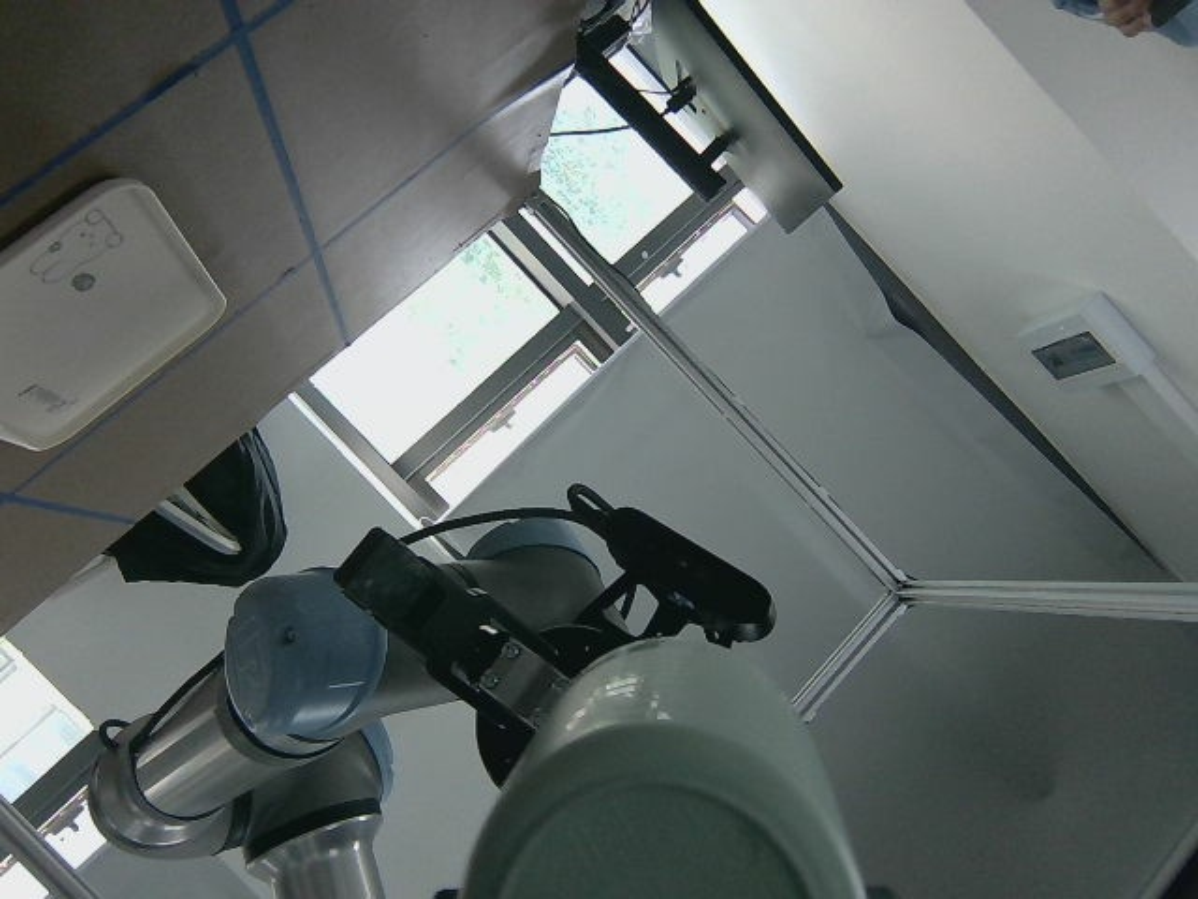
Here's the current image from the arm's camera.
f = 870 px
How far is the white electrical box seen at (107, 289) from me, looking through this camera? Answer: ~699 millimetres
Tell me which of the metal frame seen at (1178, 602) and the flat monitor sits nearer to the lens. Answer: the metal frame
